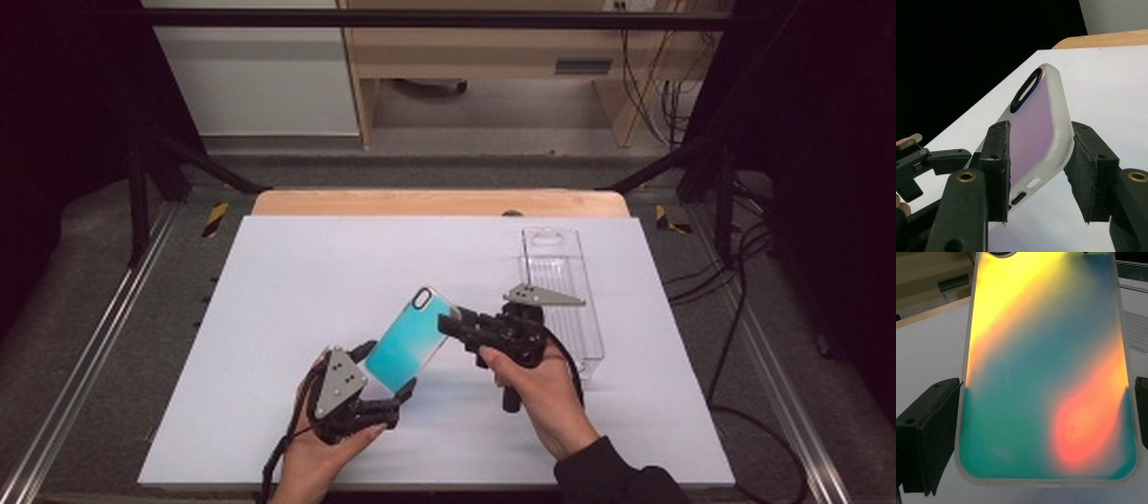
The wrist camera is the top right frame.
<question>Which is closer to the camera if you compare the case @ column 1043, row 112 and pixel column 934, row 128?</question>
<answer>case @ column 1043, row 112</answer>
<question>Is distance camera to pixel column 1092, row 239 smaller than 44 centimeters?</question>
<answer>Yes</answer>
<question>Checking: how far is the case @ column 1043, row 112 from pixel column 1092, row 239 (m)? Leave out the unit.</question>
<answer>0.146</answer>
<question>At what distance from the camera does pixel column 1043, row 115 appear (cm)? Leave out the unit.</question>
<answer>10.8</answer>
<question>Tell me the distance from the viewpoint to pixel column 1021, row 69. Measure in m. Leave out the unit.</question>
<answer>0.559</answer>
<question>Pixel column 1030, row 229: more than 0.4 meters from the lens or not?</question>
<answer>No</answer>
